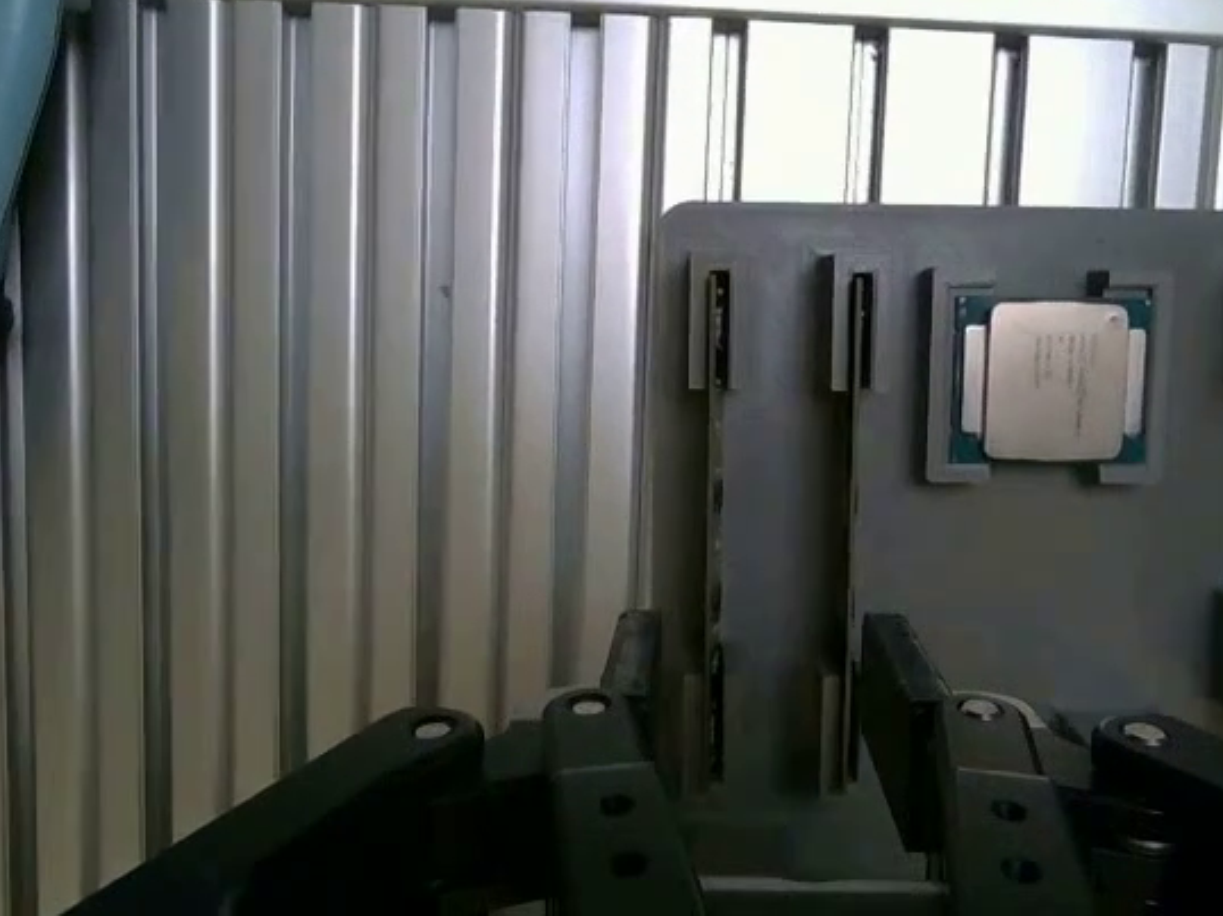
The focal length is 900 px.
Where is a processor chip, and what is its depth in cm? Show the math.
Pixel: (1058, 357)
Edge pixels: (1055, 303), (1055, 460)
Size in the image = 460 - 303 = 157 px
True size ~ 4.2 cm
Distance = focal length * true size / size in the image = 900 * 4.2 / 157 = 24.1 cm
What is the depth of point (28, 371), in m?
0.254
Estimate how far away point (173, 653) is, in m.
0.259
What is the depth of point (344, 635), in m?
0.259
